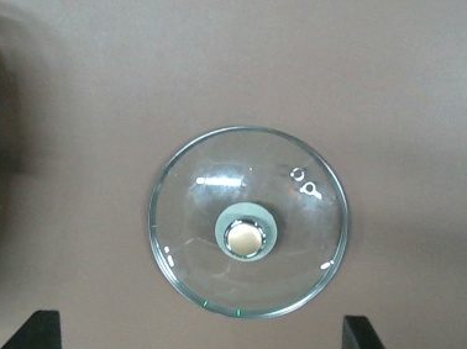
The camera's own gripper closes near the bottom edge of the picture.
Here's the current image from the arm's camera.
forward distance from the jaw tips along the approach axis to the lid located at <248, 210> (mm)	376
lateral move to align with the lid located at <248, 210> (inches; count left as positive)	-1
